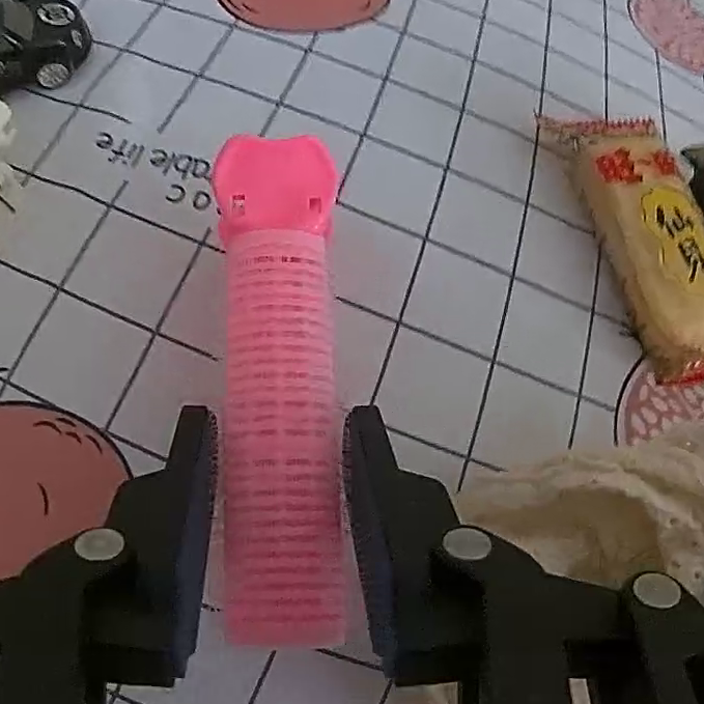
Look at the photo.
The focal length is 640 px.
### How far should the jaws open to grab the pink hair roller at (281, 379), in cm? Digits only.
2.2

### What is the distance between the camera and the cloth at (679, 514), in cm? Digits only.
10.1

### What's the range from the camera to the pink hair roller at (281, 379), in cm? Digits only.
11.9

